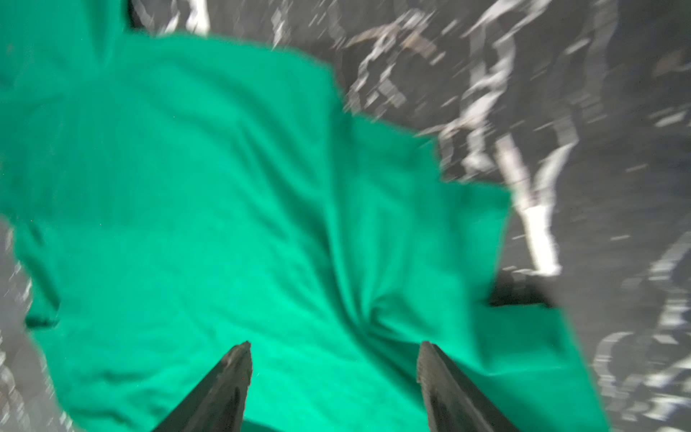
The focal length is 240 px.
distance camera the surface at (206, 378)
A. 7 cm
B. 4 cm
A
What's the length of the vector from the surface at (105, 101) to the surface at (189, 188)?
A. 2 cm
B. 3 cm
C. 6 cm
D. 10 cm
D
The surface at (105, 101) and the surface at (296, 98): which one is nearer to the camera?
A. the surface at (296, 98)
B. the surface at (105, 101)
A
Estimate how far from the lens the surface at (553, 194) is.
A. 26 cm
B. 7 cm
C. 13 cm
C
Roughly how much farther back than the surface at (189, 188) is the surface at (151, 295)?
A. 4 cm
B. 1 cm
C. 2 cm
A
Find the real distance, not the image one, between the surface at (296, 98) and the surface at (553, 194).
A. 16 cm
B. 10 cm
A
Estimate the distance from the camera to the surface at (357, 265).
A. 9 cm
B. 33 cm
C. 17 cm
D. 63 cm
C
